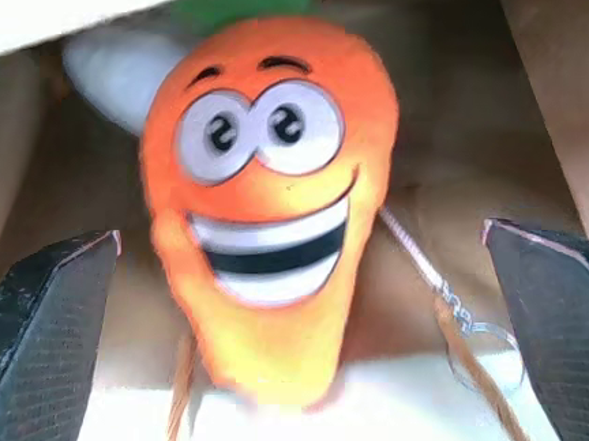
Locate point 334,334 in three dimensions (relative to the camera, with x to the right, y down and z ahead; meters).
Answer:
(0.009, 0.027, 0.131)

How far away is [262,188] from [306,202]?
0.40 inches

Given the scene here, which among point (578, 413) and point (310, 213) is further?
point (310, 213)

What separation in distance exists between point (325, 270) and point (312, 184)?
0.020m

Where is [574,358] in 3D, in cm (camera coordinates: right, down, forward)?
(4.0, 2.0, 8.1)

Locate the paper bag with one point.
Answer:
(565, 37)

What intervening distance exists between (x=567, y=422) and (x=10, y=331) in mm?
79

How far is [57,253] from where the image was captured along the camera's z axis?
80 mm

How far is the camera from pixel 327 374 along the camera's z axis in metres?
0.136

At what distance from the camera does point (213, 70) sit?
12.6 cm

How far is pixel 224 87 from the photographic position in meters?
0.123

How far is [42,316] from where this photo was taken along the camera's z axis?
0.068 meters

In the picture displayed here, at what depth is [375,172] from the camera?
122 mm

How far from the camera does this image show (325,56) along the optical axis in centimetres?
12.4

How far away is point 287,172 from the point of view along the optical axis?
0.118 m

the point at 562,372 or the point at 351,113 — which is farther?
the point at 351,113

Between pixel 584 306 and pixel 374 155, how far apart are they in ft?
0.181

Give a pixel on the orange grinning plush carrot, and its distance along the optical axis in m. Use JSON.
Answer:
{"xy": [265, 200], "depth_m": 0.119}
